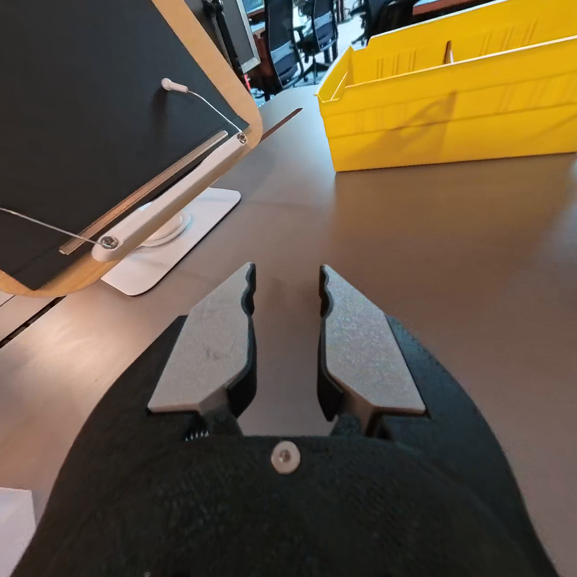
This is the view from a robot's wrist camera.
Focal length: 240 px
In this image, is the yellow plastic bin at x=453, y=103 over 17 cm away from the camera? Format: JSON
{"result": true}
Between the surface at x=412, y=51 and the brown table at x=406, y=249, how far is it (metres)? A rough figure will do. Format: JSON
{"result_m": 0.35}
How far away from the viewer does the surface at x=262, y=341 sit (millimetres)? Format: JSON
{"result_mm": 218}
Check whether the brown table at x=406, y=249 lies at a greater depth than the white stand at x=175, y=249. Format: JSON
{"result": false}
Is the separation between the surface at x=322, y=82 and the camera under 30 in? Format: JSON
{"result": true}
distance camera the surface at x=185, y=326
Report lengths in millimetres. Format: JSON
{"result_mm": 88}
